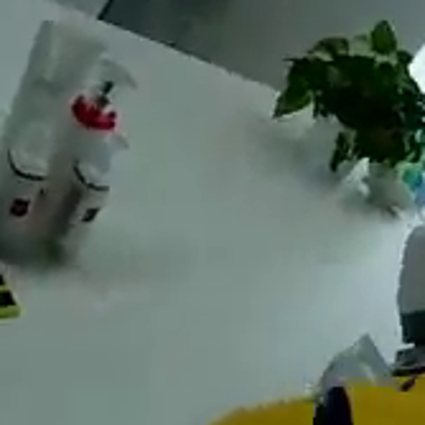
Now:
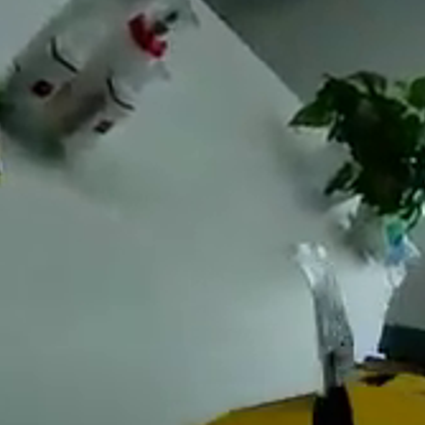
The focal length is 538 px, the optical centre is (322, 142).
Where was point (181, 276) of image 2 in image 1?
[220, 316]
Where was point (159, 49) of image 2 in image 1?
[109, 121]
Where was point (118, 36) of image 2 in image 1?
[67, 127]
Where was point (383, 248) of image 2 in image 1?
[406, 196]
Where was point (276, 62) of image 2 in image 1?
[237, 64]
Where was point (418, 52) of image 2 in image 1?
out of view
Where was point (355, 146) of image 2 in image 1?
[340, 115]
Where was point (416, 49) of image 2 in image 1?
out of view
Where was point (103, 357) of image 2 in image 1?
out of view
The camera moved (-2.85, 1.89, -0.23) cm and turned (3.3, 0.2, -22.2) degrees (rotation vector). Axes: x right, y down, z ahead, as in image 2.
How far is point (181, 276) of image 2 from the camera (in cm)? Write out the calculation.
In image 1: (220, 316)
Lens distortion: too large to triangulate
Estimated depth ≈ 49.8 cm
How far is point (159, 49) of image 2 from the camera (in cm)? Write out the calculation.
In image 1: (109, 121)
Lens distortion: too large to triangulate
Estimated depth ≈ 42.8 cm
